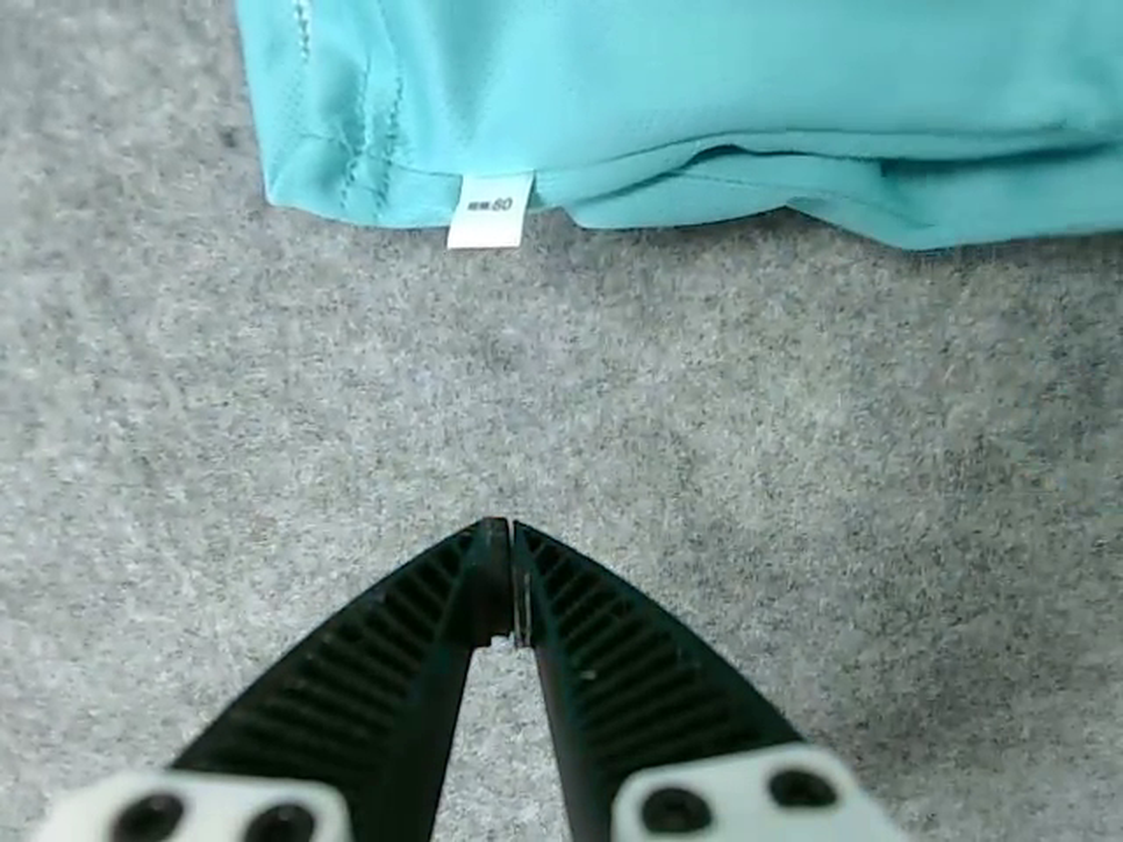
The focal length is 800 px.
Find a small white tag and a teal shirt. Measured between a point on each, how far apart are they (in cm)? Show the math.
Small white tag: pixel (488, 214), depth ≈ 15.2 cm
Teal shirt: pixel (922, 123), depth ≈ 15.2 cm
Offset across the image ≈ 8.4 cm
Depth offset = 15.2 − 15.2 = 0.0 cm
Distance = √(offset across the image² + depth offset²) = √(8.4² + 0.0²) = 8.4 cm
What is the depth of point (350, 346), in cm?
18.3
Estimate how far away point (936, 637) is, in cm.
20.3
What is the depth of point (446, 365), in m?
0.184
